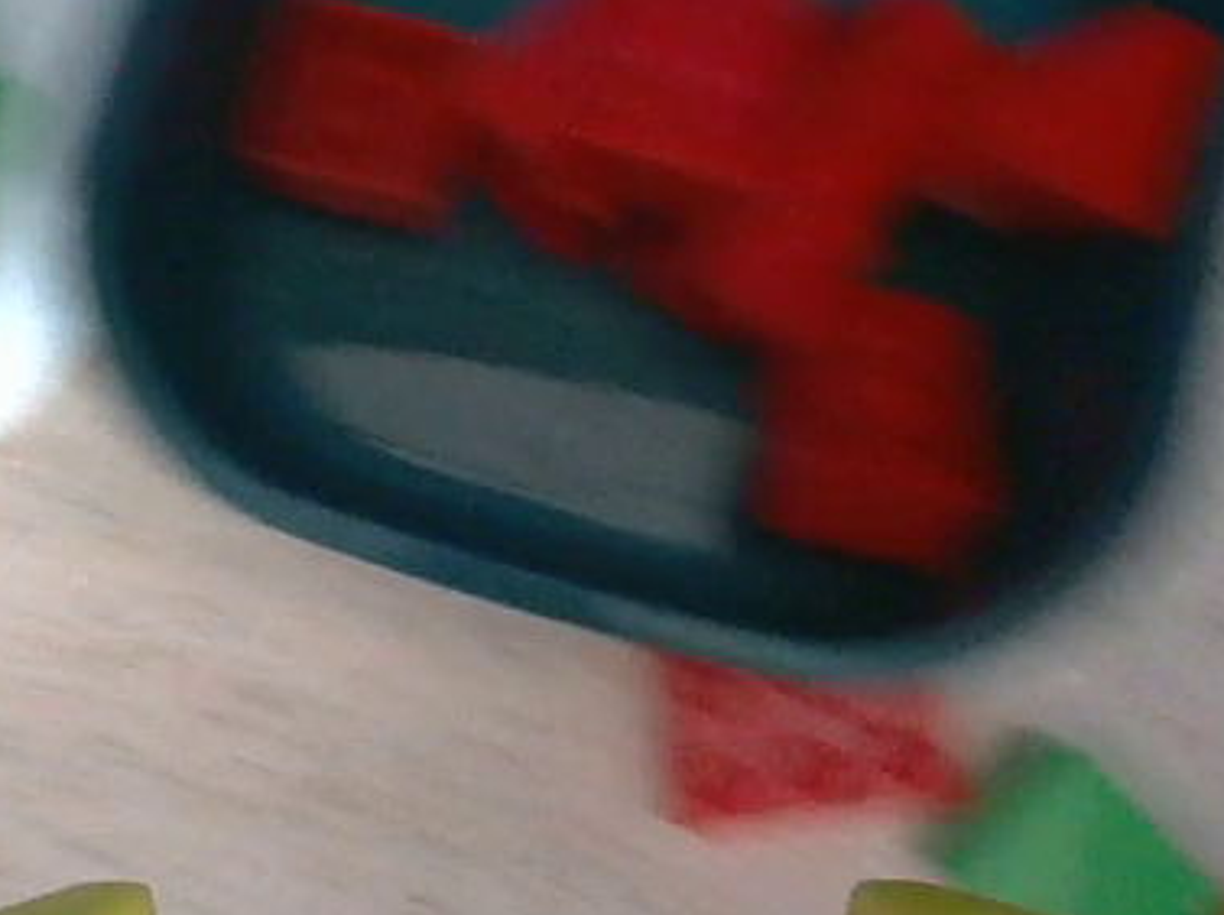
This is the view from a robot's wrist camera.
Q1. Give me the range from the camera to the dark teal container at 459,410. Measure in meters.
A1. 0.236 meters

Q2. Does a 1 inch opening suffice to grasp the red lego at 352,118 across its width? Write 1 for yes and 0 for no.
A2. 0

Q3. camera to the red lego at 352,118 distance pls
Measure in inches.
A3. 8.7 inches

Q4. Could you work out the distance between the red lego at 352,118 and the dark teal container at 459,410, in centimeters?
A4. 5.5 centimeters

